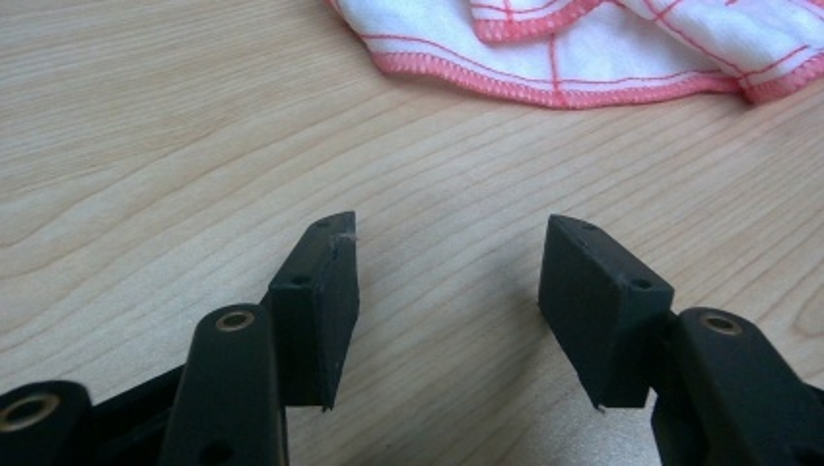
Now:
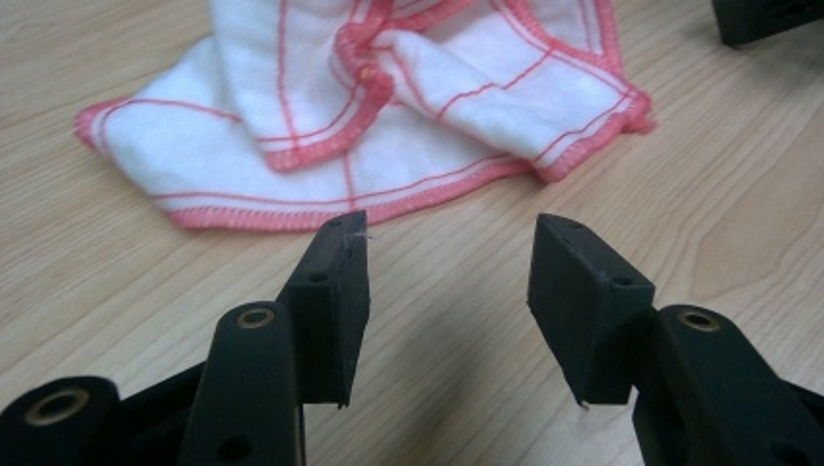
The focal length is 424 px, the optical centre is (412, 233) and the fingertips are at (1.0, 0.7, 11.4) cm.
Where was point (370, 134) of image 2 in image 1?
[579, 24]
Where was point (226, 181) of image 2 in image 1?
[443, 35]
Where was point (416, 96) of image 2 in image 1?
out of view
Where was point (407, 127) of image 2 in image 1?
[613, 26]
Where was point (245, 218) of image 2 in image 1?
[459, 73]
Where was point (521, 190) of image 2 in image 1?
[726, 107]
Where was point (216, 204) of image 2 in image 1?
[434, 53]
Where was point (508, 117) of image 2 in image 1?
[746, 20]
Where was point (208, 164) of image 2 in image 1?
[428, 14]
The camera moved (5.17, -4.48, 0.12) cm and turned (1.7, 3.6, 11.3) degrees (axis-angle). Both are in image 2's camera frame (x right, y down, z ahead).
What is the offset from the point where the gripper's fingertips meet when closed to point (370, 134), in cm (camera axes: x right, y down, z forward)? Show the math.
Match in image 1: (579, 24)
Lens distortion: small
With the camera's turn undone = (579, 24) rotated by (-1.7, -3.6, -11.3) degrees = (506, 18)
Parallax in x = 506 - 370 = 136 px
Pixels from centre = 506 - 412 = 94 px
Depth = (focal length · move right - pixels from centre · move ahead) / parallax = (424 · 5.17 - 94 · 0.12) / 136 = (2192.08 - 11.28) / 136 = 2180.8 / 136 = 16.0 cm
Right of the camera = (x - centre x) · depth / focal length = (370 - 412) · 16.0 / 424 = -1.6 cm
Down from the camera = (y - centre y) · depth / focal length = (134 - 233) · 16.0 / 424 = -3.7 cm
From the fingertips = (right, down, depth) - fingertips = (-1.6, -3.7, 16.0) - (1.0, 0.7, 11.4) = (-2.6, -4.4, 4.6) cm
Would closing now pinch that exact spot? no
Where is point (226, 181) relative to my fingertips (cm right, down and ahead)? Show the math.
Match in image 1: (443, 35)
Lens distortion: small
With the camera's turn undone = (443, 35) rotated by (-1.7, -3.6, -11.3) degrees = (379, 50)
Parallax in x = 379 - 226 = 153 px
Pixels from centre = 379 - 412 = -33 px
Depth = (focal length · move right - pixels from centre · move ahead) / parallax = (424 · 5.17 - (-33) · 0.12) / 153 = (2192.08 - (-3.96)) / 153 = 2196.04 / 153 = 14.4 cm
Right of the camera = (x - centre x) · depth / focal length = (226 - 412) · 14.4 / 424 = -6.3 cm
Down from the camera = (y - centre y) · depth / focal length = (181 - 233) · 14.4 / 424 = -1.8 cm
From the fingertips = (right, down, depth) - fingertips = (-6.3, -1.8, 14.4) - (1.0, 0.7, 11.4) = (-7.3, -2.5, 3.0) cm
Would closing now pinch that exact spot? no
